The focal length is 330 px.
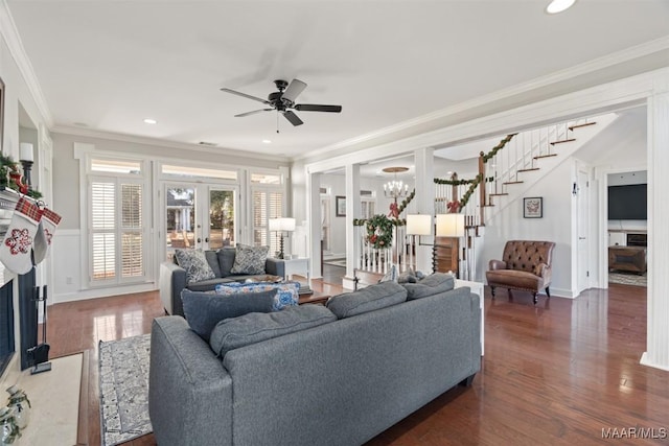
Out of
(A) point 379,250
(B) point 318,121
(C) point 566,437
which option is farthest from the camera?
(A) point 379,250

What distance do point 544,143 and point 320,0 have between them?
16.6 feet

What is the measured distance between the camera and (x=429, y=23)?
2.53 metres

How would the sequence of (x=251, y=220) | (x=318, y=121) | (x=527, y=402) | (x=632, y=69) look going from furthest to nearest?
(x=251, y=220) → (x=318, y=121) → (x=632, y=69) → (x=527, y=402)

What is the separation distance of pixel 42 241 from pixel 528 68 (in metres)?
4.46

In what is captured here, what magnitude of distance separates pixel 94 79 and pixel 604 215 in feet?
25.6

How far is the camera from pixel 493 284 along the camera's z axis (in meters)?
5.33

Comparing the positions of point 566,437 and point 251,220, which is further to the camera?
point 251,220

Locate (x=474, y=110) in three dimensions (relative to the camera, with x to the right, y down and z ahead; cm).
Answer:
(173, -140, 413)

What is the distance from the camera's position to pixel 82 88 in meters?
3.70

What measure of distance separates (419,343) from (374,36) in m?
2.35

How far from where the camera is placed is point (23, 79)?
3201 millimetres

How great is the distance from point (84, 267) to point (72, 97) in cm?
279

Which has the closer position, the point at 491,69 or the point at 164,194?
the point at 491,69

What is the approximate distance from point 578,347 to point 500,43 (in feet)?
9.67

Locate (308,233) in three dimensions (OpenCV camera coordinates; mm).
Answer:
(-550, 224, 7145)

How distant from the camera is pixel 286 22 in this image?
2.51 m

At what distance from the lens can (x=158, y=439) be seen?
5.70 feet

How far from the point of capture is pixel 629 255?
24.3 ft

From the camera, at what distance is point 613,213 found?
27.2 feet

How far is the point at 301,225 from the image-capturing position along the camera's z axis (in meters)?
7.43

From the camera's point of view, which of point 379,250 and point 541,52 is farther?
point 379,250

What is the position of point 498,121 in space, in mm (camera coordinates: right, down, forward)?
(1911, -1184, 3887)
